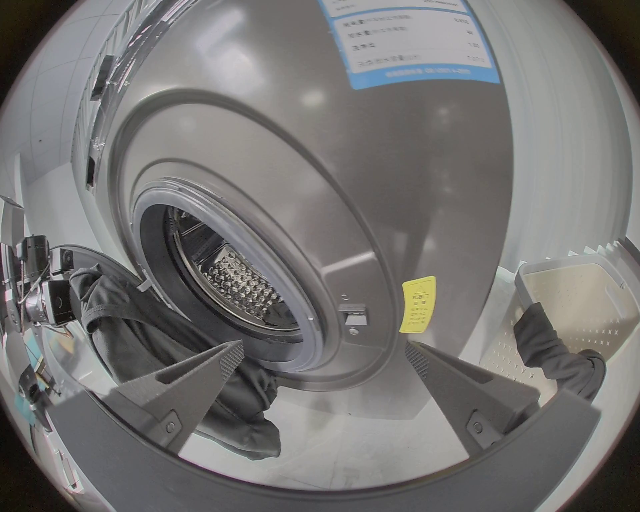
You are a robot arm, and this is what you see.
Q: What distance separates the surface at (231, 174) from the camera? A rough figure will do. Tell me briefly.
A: The surface at (231, 174) appears at a camera distance of 0.09 metres.
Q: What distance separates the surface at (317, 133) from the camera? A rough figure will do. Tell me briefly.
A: The surface at (317, 133) appears at a camera distance of 0.06 metres.
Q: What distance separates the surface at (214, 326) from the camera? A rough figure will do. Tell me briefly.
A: The surface at (214, 326) appears at a camera distance of 0.31 metres.
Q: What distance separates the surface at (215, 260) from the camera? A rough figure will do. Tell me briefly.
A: The surface at (215, 260) appears at a camera distance of 0.49 metres.
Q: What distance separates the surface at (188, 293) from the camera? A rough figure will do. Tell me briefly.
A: The surface at (188, 293) appears at a camera distance of 0.30 metres.
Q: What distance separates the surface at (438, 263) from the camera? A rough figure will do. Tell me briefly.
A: The surface at (438, 263) appears at a camera distance of 0.08 metres.
